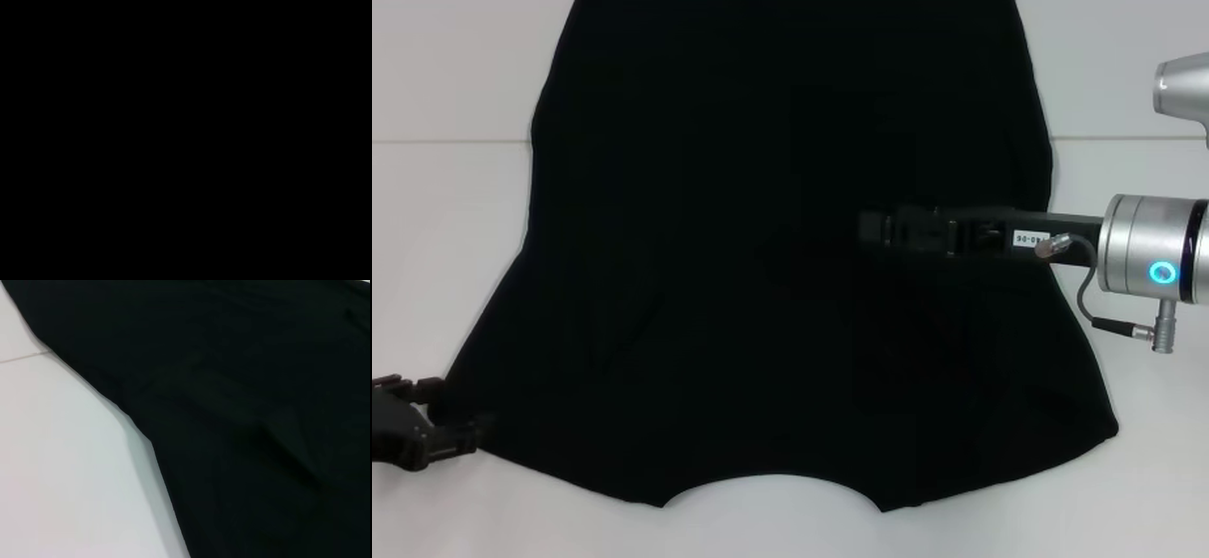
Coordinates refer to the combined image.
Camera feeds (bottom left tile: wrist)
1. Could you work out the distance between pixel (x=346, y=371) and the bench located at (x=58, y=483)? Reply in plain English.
The actual distance between pixel (x=346, y=371) and the bench located at (x=58, y=483) is close to 30.9 centimetres.
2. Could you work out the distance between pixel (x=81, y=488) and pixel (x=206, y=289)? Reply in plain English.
The actual distance between pixel (x=81, y=488) and pixel (x=206, y=289) is close to 37.8 centimetres.
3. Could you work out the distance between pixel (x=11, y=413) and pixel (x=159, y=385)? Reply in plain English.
The actual distance between pixel (x=11, y=413) and pixel (x=159, y=385) is close to 12.4 centimetres.
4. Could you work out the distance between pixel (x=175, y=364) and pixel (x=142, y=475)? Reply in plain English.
The actual distance between pixel (x=175, y=364) and pixel (x=142, y=475) is close to 14.5 centimetres.
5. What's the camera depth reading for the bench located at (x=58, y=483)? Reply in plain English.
The camera is separated from the bench located at (x=58, y=483) by 24.1 centimetres.
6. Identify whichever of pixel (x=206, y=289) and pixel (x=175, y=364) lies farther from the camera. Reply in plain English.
Between pixel (x=175, y=364) and pixel (x=206, y=289), the one that lies farther from the camera is pixel (x=206, y=289).
